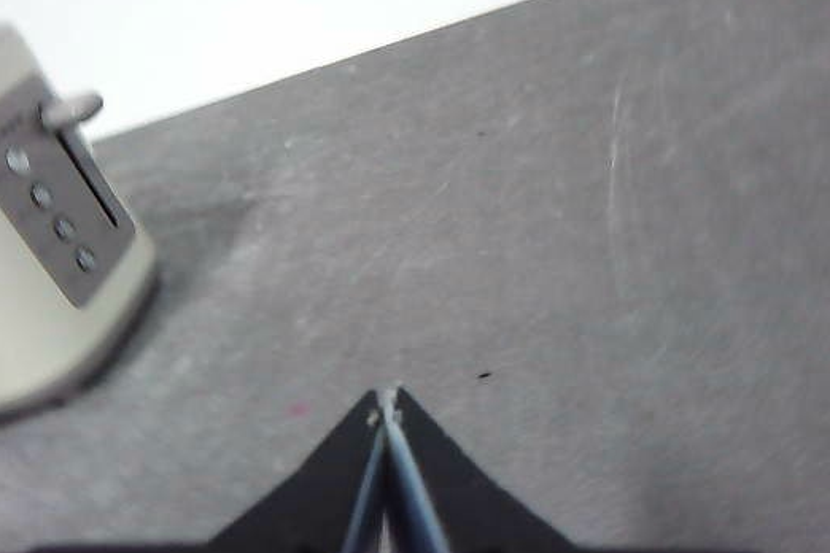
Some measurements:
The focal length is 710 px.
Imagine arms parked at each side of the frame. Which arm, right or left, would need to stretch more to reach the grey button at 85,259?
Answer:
right
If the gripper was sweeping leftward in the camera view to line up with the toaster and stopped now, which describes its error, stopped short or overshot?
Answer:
stopped short
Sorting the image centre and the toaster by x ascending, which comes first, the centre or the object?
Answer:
the object
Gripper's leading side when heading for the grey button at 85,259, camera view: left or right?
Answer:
left
